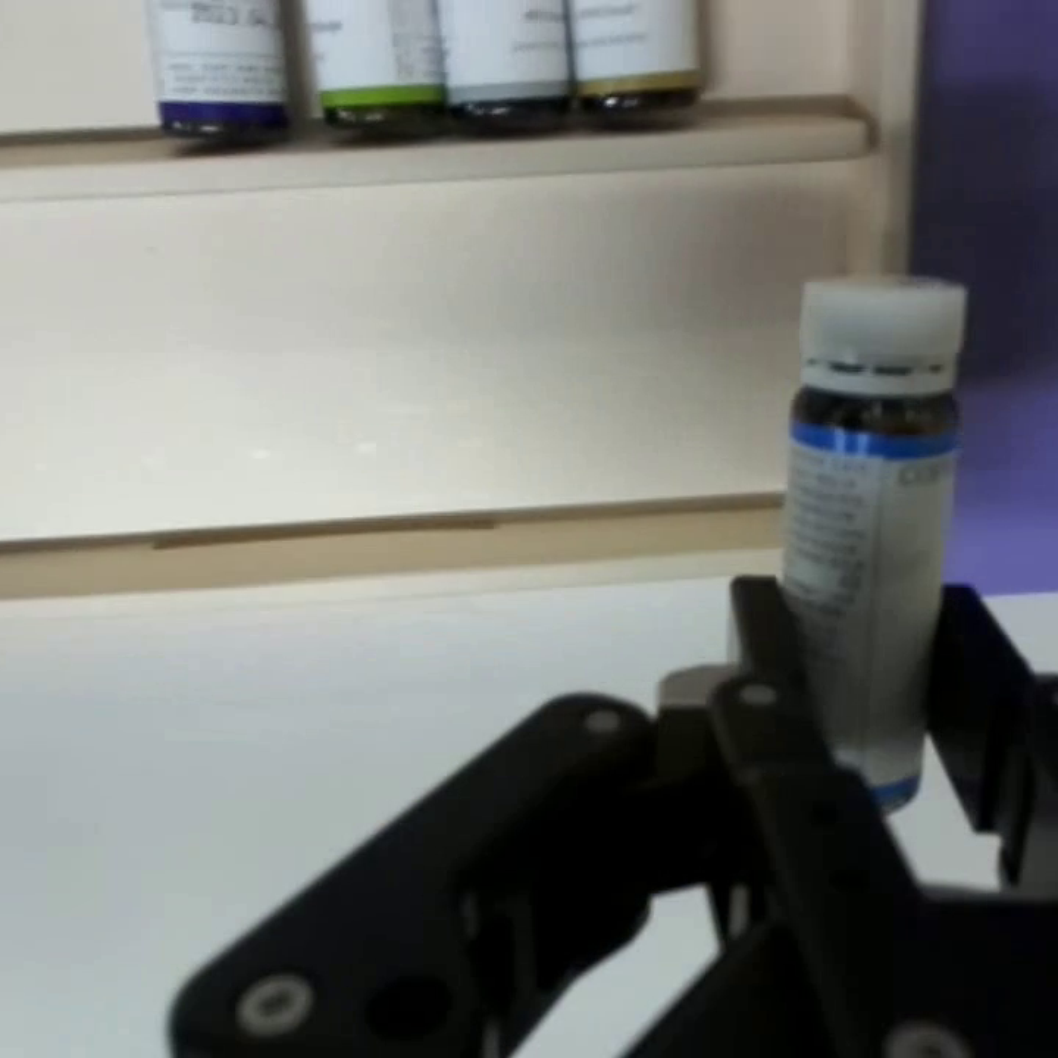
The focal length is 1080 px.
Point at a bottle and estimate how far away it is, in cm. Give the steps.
Position in the image: (876, 531)
Edge pixels: (784, 537), (943, 549)
Span in pixels = √((943 − 784)² + (549 − 537)²) = 159 px
Real span ≈ 2.3 cm
Distance = focal length × real span / span in pixels = 1080 × 2.3 / 159 = 15.6 cm
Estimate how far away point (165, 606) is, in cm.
26.3
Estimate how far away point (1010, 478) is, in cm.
25.9
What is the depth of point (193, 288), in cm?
23.4
